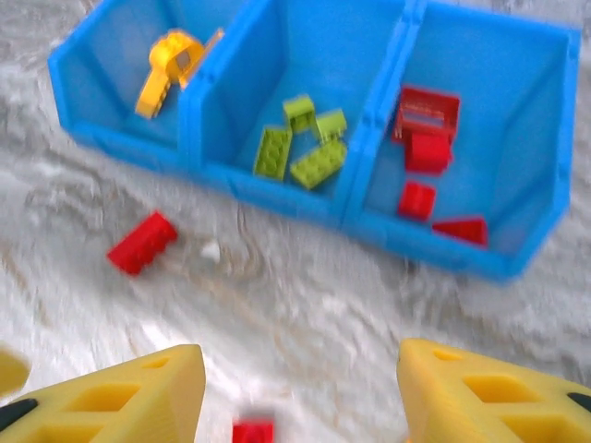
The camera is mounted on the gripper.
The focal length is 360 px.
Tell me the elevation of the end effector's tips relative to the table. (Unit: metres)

0.241

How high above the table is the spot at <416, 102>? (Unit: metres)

0.025

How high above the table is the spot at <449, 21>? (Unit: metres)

0.102

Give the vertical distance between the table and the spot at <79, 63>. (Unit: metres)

0.095

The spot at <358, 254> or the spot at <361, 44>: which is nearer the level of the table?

spot at <358, 254>

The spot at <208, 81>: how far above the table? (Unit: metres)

0.113

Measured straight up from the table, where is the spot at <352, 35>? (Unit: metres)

0.063

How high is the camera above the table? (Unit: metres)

0.340

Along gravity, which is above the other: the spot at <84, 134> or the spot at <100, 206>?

spot at <84, 134>

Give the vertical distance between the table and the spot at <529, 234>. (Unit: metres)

0.083

